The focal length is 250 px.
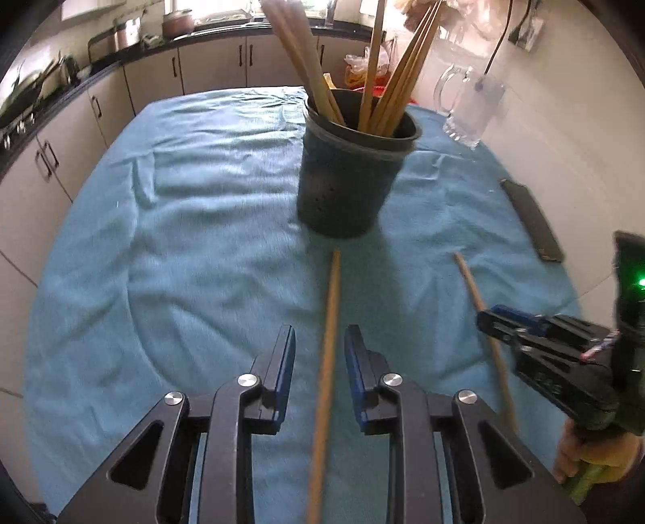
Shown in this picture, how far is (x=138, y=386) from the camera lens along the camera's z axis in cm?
12.3

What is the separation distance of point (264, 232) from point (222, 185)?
0.08 m

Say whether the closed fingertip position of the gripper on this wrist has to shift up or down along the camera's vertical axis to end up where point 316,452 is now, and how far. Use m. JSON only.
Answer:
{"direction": "down", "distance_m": 0.080}

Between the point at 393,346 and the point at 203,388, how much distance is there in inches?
5.28

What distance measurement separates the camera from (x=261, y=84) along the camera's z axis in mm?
1057

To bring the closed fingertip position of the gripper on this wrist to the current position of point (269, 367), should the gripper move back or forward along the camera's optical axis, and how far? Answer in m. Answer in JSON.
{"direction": "back", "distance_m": 0.043}

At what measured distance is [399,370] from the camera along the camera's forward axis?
0.16m

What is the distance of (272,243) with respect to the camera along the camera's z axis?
198 millimetres

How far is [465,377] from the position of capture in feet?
0.52

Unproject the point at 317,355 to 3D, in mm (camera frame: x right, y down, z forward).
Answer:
(-2, 58, 159)

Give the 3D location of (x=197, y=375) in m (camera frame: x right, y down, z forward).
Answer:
(-0.081, 0.070, 0.138)

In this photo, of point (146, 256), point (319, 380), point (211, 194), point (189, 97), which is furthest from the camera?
point (189, 97)

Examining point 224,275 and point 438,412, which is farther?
point 224,275

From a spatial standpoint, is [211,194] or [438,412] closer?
[438,412]

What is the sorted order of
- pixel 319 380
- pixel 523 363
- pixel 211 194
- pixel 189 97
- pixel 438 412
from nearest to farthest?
pixel 438 412 < pixel 523 363 < pixel 319 380 < pixel 211 194 < pixel 189 97

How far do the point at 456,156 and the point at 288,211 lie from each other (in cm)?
30.7

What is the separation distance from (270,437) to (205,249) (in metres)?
0.15

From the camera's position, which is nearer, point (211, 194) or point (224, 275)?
point (224, 275)

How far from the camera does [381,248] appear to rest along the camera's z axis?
0.21m

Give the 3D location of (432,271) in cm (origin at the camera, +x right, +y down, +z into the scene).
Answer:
(10.0, 0.3, 20.7)

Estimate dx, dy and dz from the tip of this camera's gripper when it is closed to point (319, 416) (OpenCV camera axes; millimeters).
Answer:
(0, 59, 7)

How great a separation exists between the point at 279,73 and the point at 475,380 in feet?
4.81

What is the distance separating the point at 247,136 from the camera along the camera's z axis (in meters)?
0.28

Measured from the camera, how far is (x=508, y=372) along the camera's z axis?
16.3 centimetres

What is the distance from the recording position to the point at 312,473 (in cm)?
11.6

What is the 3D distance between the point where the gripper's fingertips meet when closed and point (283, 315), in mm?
46

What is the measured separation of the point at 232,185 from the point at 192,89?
134.1cm
